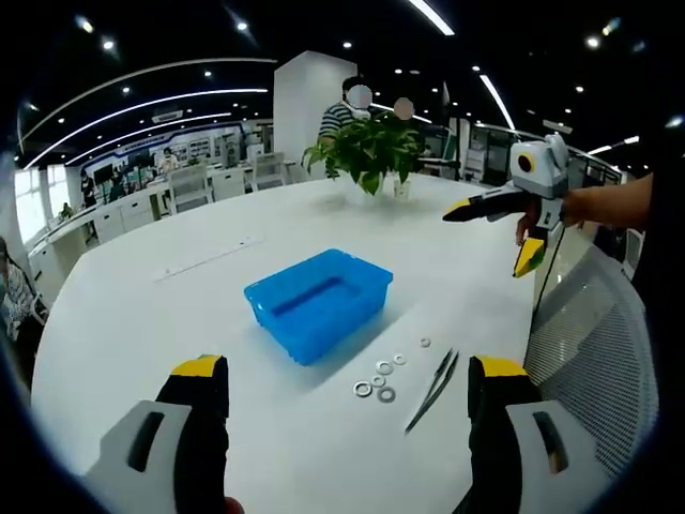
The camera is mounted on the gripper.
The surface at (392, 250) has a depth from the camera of 19 in.
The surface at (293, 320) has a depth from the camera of 11 in.
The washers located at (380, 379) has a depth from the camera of 8 in.
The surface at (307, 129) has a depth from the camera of 116 in.
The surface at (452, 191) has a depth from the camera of 46 in.
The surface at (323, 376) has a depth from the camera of 9 in.
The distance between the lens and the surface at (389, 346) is 10 in.
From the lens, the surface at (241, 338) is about 10 in away.
